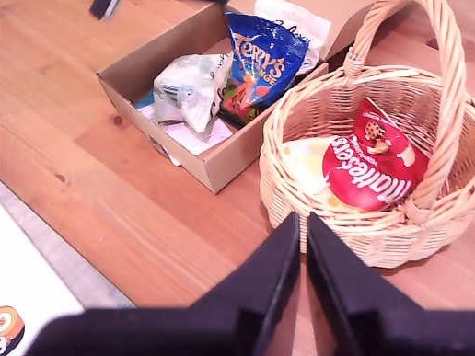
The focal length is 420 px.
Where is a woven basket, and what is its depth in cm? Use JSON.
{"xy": [432, 108], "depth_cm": 43.4}
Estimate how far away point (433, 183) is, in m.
0.279
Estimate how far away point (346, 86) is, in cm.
41.7
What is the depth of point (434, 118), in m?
0.439
